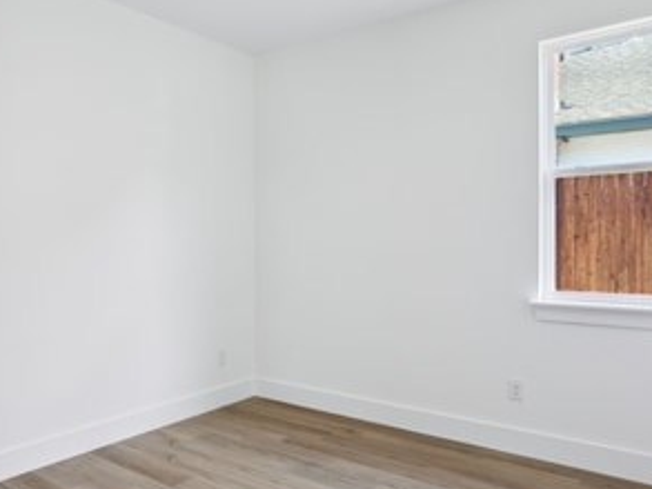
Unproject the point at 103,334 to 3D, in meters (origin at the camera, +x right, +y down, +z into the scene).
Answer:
(-1.37, 0.55, 3.23)

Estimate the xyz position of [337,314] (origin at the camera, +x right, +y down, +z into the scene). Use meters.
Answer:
(0.04, 0.50, 3.98)

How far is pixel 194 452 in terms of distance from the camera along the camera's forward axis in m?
3.15

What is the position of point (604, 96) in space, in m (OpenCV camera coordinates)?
(1.44, -0.78, 3.22)

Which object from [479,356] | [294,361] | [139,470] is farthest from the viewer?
[294,361]

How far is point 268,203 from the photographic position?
4338 mm

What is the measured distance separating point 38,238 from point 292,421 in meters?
2.03

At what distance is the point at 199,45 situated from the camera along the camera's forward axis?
3.92 metres

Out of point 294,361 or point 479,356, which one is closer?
point 479,356

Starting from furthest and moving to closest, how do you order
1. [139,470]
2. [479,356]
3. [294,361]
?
[294,361]
[479,356]
[139,470]

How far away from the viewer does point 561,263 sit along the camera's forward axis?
3.36 metres

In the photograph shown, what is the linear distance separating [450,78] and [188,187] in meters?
1.84

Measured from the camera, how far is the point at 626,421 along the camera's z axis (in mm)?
3046

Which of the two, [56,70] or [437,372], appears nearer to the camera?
[56,70]

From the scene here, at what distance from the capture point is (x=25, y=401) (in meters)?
2.78

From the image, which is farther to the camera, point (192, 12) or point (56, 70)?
point (192, 12)

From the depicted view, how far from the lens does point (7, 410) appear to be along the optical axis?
2699 millimetres

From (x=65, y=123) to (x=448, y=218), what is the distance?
2341 millimetres

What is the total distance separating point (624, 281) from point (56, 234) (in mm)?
3086

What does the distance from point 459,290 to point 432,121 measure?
1057mm

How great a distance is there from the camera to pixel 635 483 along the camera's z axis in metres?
2.99

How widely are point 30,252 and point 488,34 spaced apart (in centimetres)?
289

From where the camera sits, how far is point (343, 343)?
3953 millimetres
